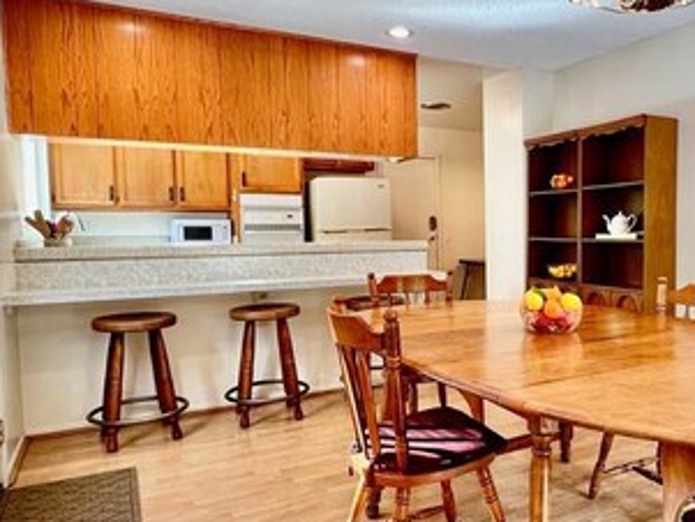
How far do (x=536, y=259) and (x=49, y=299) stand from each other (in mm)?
3351

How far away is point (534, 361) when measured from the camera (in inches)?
62.3

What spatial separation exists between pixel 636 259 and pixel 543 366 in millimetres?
2926

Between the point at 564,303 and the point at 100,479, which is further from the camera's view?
the point at 100,479

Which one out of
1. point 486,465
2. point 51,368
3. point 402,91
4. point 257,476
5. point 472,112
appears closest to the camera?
point 486,465

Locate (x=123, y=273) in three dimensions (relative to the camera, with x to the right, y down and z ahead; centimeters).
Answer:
(-114, 8, 364)

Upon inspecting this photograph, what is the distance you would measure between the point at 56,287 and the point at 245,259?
3.11 ft

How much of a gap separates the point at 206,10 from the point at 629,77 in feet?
9.28

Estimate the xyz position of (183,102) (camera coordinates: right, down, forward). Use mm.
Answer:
(-918, -957, 4001)

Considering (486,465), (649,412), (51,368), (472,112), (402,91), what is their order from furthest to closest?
(472,112) > (402,91) > (51,368) > (486,465) > (649,412)

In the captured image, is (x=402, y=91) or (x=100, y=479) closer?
(x=100, y=479)

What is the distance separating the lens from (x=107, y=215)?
5698 millimetres

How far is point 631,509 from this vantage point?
216cm

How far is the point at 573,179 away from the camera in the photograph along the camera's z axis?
4.38m

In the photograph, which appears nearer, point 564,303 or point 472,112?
point 564,303

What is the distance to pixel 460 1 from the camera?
3.41 m

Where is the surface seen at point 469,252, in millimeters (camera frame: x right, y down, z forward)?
(1716, -105, 7901)

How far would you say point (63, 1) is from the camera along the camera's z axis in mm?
3825

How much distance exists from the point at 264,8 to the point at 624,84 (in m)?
2.50

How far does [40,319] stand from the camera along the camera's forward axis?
3.69 m

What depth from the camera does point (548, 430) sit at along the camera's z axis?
134 cm

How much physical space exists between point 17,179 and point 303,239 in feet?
8.74

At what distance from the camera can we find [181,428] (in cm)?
361
